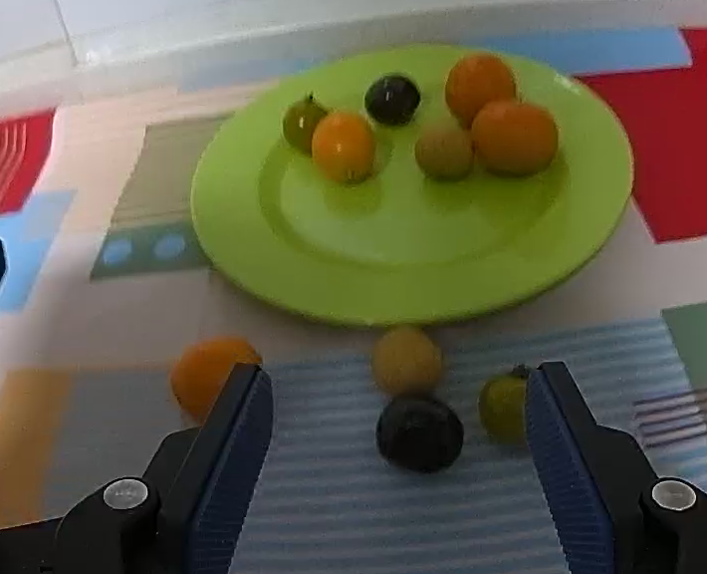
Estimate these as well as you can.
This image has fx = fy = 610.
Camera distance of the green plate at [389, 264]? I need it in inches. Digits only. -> 10.4
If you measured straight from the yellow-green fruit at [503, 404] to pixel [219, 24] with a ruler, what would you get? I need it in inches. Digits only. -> 12.3
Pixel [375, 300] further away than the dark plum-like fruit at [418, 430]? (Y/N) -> Y
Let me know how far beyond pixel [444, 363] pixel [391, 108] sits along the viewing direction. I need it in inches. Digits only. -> 3.6
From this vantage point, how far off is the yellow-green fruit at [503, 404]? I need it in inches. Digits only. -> 7.6
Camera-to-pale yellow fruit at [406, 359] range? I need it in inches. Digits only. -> 8.3
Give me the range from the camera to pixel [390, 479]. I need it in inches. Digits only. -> 8.0
